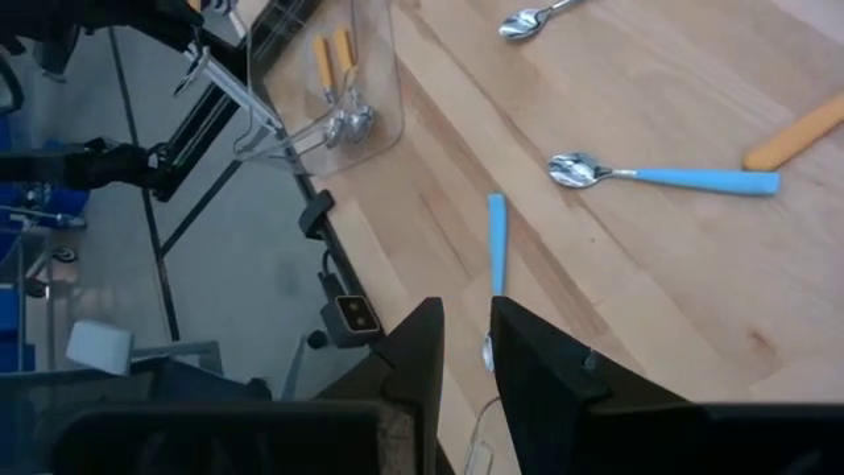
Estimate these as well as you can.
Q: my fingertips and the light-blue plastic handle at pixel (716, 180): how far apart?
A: around 11.1 inches
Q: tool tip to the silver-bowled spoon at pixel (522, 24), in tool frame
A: 3.3 inches to the right, 4.2 inches up, 13.9 inches forward
